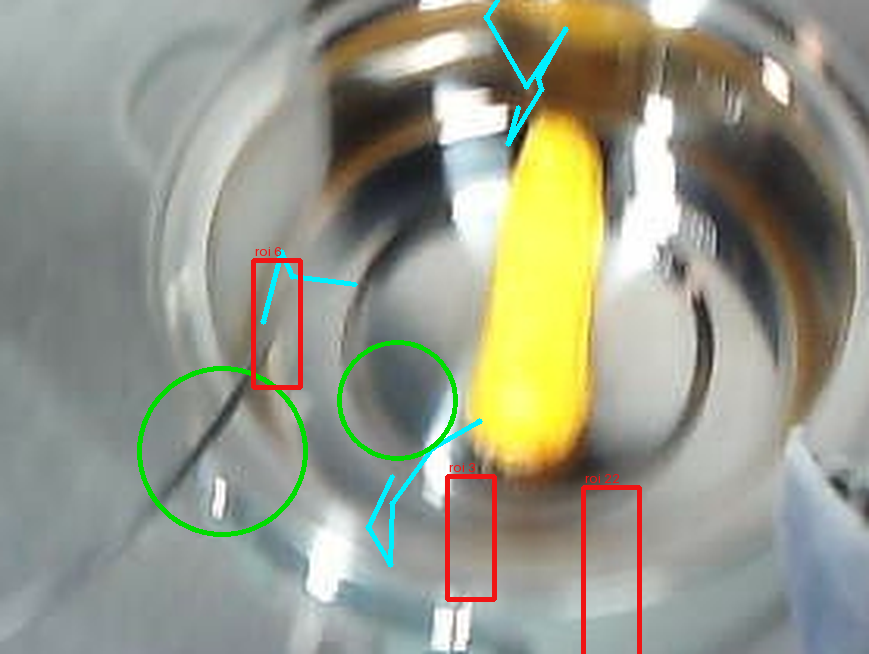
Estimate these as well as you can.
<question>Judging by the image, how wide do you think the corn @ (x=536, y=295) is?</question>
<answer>About 1.5 in</answer>
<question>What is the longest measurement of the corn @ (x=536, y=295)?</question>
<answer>About 5.0 in</answer>
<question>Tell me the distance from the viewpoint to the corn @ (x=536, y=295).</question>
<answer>About 18.6 in</answer>
